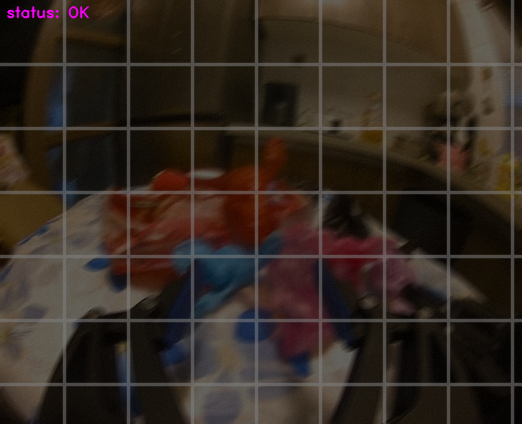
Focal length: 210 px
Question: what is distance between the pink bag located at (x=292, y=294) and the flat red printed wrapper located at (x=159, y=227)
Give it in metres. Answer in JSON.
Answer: {"value_m": 0.133}

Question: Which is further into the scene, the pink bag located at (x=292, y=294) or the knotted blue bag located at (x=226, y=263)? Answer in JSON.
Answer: {"value": "knotted blue bag"}

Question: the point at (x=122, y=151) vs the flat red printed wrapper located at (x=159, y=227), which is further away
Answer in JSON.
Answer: {"value": "point at (x=122, y=151)"}

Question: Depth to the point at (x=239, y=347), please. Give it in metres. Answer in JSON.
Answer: {"value_m": 0.137}

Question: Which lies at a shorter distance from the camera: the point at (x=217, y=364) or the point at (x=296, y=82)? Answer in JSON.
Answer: {"value": "point at (x=217, y=364)"}

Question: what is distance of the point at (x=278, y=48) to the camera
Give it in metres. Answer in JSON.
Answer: {"value_m": 1.168}

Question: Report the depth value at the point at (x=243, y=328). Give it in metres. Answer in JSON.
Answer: {"value_m": 0.155}

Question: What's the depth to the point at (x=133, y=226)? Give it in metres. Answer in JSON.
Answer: {"value_m": 0.172}

